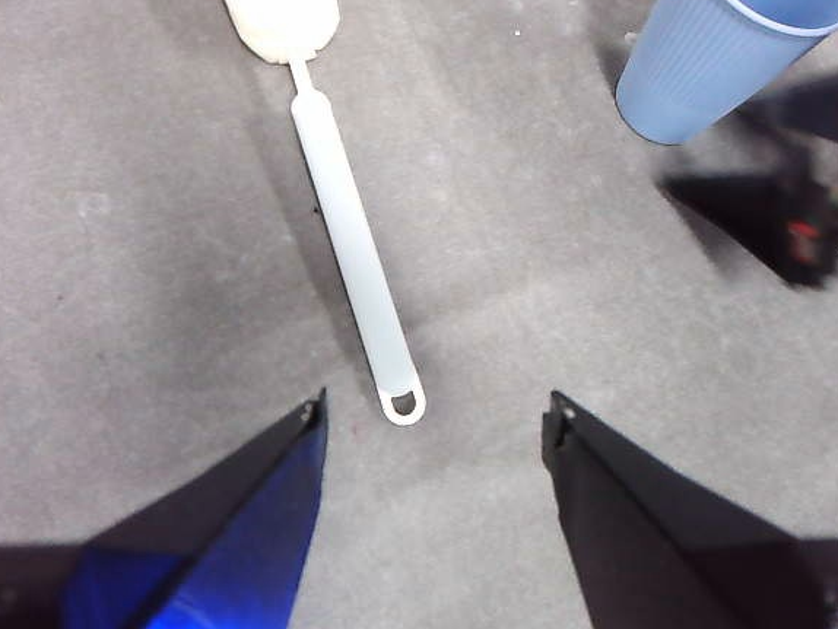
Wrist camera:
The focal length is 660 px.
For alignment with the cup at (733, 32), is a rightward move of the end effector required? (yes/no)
yes
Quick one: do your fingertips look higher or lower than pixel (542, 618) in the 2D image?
higher
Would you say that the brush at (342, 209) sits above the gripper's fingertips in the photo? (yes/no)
yes
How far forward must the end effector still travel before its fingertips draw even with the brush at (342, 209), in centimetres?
18.6 cm
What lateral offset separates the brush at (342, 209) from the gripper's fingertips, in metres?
0.044 m left
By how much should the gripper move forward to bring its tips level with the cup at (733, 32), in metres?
0.184 m
